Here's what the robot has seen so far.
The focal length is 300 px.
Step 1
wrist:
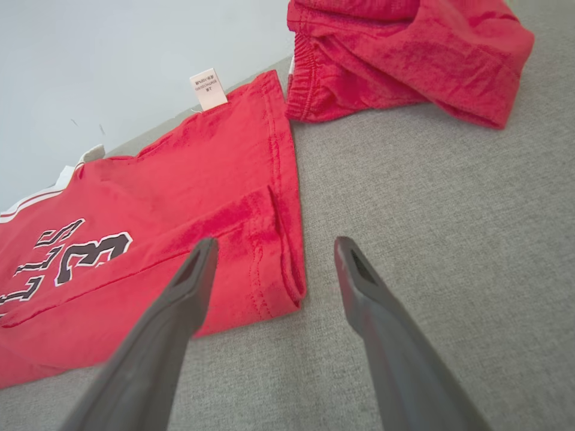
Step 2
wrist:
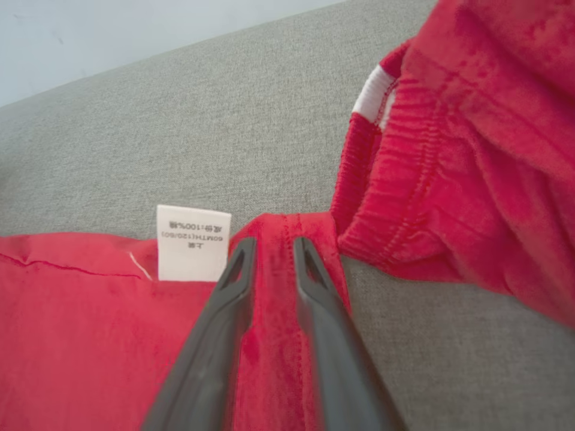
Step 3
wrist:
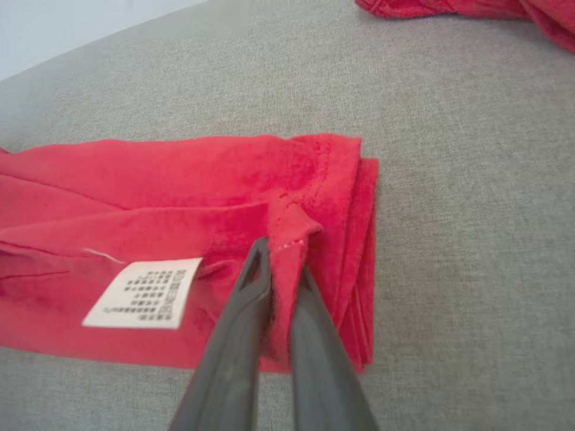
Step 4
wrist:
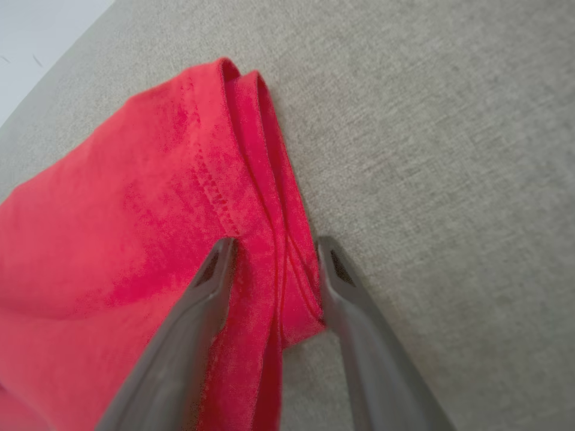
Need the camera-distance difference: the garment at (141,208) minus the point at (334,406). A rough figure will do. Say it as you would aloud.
four centimetres

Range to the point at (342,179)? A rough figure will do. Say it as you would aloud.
ten centimetres

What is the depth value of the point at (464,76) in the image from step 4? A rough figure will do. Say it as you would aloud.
nine centimetres

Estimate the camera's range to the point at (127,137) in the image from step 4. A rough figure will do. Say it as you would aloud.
twelve centimetres

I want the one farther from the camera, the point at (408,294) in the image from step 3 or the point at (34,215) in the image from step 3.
the point at (34,215) in the image from step 3

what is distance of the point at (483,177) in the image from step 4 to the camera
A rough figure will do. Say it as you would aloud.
eight centimetres

